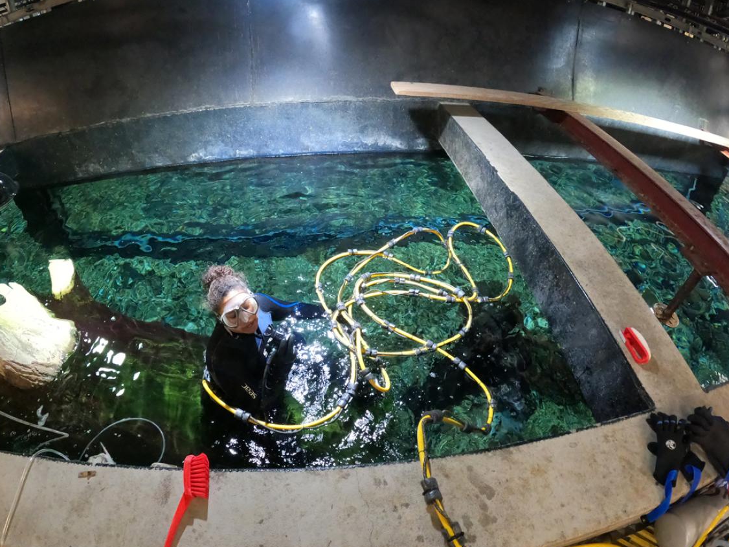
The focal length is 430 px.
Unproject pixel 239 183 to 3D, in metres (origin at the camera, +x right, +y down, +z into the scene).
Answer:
(-1.74, -1.25, 5.99)

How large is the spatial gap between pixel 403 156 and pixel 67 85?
4.60m

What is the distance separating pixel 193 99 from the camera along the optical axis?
602 cm

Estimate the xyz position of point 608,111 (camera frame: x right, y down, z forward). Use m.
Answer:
(3.16, -2.10, 5.83)

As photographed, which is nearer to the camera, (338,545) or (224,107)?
(338,545)

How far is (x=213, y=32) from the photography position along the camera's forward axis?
5.91m

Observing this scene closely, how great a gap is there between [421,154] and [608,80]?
9.59 ft

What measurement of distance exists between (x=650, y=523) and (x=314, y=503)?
1.65 m

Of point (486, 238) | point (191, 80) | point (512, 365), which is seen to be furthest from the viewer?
point (191, 80)

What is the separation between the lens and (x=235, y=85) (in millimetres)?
6109

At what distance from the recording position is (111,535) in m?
1.71

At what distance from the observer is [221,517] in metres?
1.77

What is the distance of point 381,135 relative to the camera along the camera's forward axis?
6560mm

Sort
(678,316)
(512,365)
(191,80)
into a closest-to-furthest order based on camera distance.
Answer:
1. (512,365)
2. (678,316)
3. (191,80)

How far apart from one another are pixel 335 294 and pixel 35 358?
2.51m

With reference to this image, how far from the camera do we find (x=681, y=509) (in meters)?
2.09

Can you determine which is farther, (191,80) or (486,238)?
(191,80)

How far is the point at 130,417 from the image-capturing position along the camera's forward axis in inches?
121

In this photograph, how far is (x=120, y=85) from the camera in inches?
226

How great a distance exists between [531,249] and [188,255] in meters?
3.52

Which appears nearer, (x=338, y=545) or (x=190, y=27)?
(x=338, y=545)

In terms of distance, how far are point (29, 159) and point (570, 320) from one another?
6.48 meters

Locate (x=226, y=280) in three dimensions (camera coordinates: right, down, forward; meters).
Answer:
(-0.90, 0.05, 2.80)
